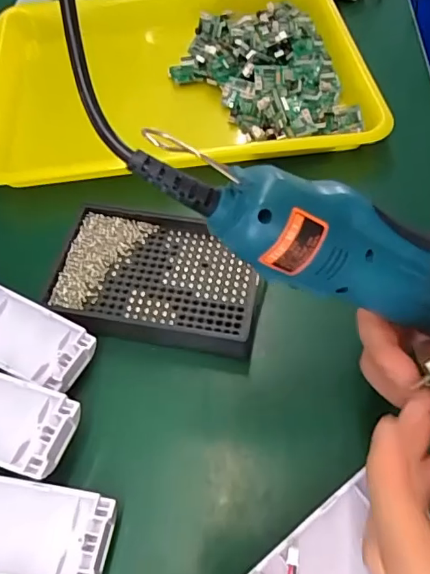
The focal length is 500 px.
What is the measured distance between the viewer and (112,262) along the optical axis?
0.344 meters

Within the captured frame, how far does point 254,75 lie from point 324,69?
0.071 metres

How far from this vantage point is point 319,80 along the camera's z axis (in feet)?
1.415

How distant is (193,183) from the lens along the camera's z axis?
0.182 meters

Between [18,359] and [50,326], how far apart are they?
0.090 feet

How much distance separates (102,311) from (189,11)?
0.354m

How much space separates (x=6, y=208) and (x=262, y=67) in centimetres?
24.4

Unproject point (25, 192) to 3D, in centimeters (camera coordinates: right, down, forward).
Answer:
(-15.1, -7.7, 40.1)

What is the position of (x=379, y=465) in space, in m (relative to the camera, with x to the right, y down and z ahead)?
(0.056, 0.060, 0.171)

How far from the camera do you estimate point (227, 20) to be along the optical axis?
48.3cm

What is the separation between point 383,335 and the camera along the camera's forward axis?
232mm

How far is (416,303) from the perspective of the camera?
22.2 centimetres

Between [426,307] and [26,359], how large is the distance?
22.7 centimetres

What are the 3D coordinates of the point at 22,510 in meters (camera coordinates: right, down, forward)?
(-0.097, 0.112, 0.263)

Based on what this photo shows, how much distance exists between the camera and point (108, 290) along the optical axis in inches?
13.18

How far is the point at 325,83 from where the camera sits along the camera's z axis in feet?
1.419

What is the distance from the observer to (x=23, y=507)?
0.264 metres

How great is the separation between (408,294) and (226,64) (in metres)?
0.308
